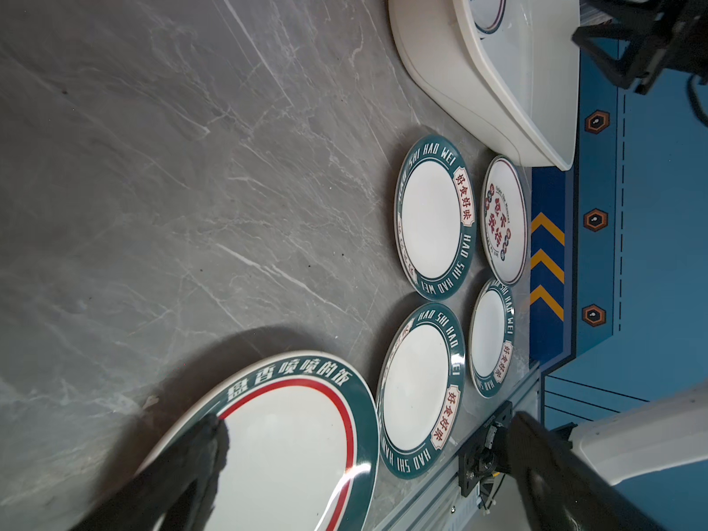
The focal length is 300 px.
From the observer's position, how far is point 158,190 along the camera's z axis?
17.3cm

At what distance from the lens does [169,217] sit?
17.7 centimetres

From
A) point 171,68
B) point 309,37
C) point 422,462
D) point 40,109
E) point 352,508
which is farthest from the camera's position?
point 422,462

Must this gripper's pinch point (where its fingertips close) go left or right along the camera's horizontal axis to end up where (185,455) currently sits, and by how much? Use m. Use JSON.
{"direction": "left", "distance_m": 0.044}

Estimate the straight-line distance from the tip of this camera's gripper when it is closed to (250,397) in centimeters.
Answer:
13.4

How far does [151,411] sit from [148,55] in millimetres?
186

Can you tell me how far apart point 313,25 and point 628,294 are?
740 millimetres

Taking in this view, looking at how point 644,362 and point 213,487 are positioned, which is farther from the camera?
point 644,362

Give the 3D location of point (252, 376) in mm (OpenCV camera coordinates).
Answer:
(-64, 65, 192)

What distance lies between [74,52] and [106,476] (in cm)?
20.0

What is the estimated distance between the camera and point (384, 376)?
0.938ft

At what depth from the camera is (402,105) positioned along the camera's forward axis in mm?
319

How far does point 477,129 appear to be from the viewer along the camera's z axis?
15.67 inches

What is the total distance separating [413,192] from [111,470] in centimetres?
31.0

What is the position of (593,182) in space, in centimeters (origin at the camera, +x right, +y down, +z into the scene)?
(52.5, -17.1, 62.4)

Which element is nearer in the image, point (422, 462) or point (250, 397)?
point (250, 397)

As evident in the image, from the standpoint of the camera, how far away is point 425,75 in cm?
30.0

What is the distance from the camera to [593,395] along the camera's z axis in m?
0.647

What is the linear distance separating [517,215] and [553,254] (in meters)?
0.236

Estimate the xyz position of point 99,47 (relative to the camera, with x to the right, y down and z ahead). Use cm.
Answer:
(-12.8, -10.3, 15.4)

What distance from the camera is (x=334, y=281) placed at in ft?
0.862

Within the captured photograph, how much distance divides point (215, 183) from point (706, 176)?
798 mm

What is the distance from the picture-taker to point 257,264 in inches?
8.42

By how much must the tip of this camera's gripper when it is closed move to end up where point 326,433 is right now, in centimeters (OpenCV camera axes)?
(-2.6, 8.3, 16.0)

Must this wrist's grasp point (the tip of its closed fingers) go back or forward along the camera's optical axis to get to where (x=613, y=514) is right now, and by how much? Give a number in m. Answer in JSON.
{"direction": "back", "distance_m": 0.037}

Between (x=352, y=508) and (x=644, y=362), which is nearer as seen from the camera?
(x=352, y=508)

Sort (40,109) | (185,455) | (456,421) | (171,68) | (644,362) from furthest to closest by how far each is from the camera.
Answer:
(644,362) > (456,421) > (171,68) > (40,109) > (185,455)
